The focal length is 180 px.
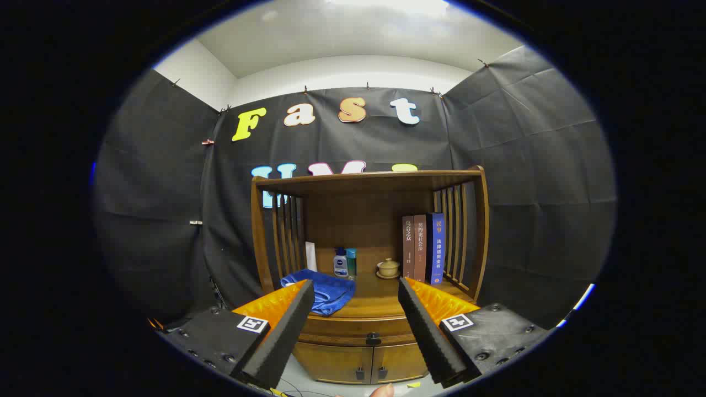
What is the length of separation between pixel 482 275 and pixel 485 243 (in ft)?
0.315

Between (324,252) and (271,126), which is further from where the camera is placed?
(271,126)

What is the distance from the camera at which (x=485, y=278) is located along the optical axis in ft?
2.494

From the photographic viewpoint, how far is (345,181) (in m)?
0.403

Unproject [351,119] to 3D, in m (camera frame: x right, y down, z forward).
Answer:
(-0.040, -0.668, 1.096)

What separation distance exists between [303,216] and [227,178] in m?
0.804

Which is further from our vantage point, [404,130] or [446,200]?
[404,130]

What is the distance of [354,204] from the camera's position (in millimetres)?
699

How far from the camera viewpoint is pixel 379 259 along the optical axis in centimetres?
68.0

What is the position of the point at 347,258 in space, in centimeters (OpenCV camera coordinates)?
(-3.5, 21.8, 62.5)

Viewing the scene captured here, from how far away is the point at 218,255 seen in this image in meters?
0.959

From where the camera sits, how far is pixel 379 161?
3.481 ft

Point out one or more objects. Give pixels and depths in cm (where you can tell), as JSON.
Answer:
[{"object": "top shelf", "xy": [366, 180], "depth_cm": 38.8}, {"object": "slatted side rail", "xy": [460, 237], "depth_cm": 47.7}, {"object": "cabinet", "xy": [366, 353]}, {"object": "white bottle", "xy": [340, 263], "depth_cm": 64.9}, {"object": "drawer", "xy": [356, 332], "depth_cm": 34.1}, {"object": "saucer", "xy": [388, 277], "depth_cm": 58.9}]

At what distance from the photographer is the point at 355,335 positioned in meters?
0.341

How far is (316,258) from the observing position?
2.282ft

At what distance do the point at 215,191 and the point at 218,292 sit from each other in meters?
0.882

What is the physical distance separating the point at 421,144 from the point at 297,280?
1.111m

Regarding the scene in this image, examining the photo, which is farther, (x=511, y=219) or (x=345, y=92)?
(x=345, y=92)
